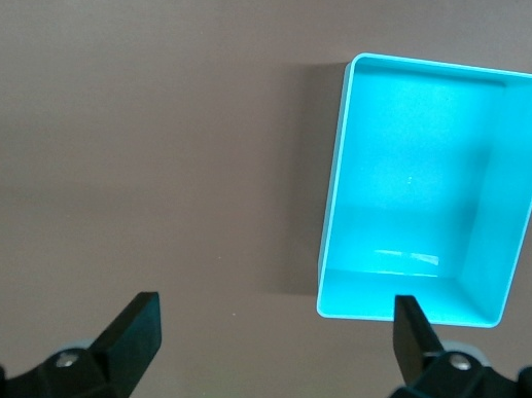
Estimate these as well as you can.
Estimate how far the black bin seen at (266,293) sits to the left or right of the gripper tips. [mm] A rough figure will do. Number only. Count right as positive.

No black bin visible

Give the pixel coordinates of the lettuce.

No lettuce in this image

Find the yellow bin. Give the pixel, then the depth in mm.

Not in view

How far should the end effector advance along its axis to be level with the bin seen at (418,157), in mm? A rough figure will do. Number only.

386

